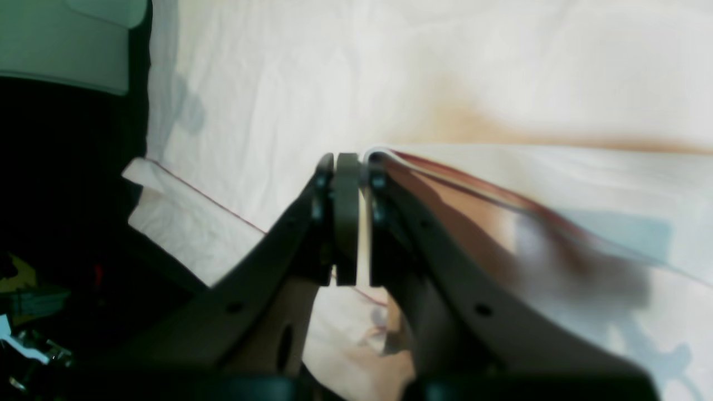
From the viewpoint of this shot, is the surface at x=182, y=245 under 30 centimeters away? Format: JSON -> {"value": false}
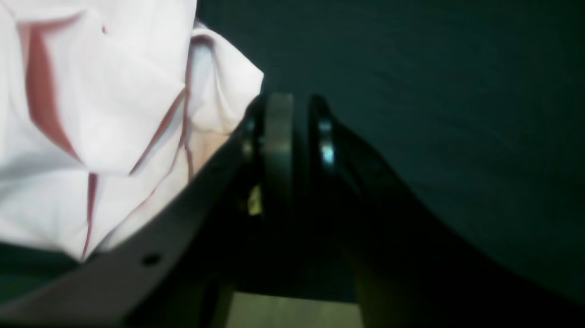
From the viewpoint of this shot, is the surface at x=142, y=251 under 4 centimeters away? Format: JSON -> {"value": false}
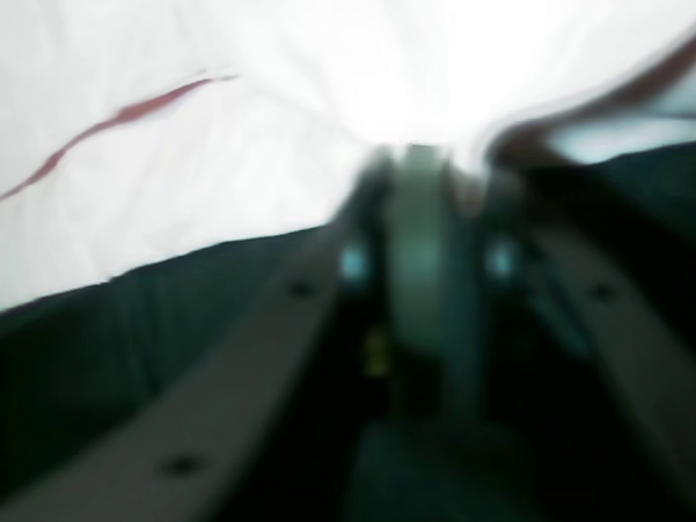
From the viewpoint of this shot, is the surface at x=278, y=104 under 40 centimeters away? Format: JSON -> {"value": true}
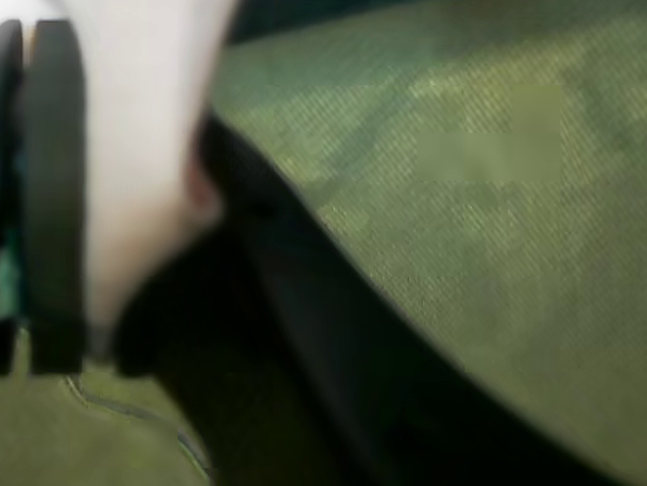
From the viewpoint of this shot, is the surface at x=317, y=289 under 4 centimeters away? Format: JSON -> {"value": false}
